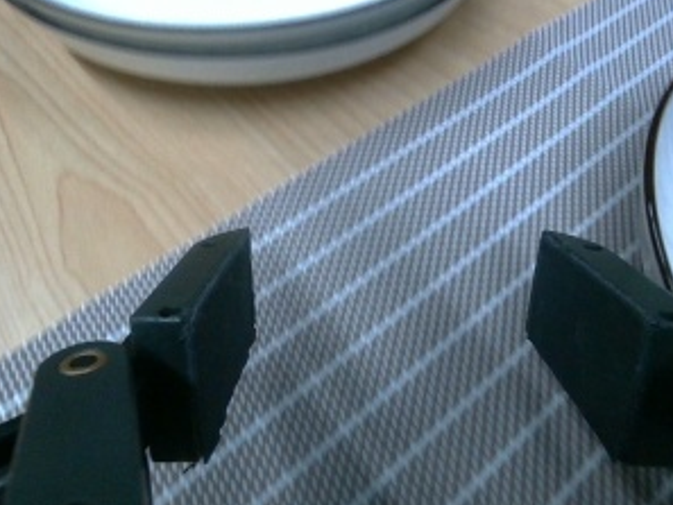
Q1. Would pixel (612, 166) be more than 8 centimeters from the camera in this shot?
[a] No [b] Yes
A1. b

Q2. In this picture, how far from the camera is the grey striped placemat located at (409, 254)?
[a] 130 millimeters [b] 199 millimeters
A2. a

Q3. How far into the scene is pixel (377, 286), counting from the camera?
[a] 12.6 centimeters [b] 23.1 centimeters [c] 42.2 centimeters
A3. a

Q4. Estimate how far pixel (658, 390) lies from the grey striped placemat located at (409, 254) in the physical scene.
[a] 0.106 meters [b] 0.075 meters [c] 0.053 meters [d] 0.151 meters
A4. b

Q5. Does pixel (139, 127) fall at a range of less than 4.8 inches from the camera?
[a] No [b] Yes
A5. a

